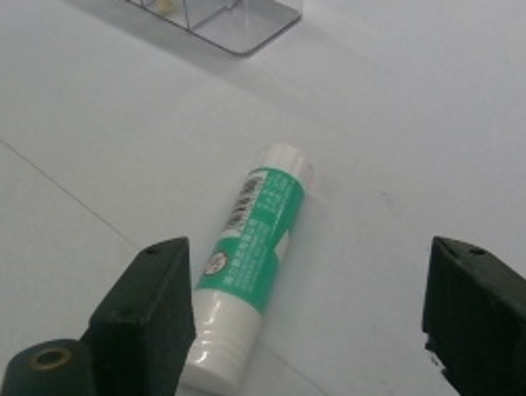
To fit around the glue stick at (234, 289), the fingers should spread 2.3 cm.
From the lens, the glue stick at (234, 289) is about 14.9 cm away.
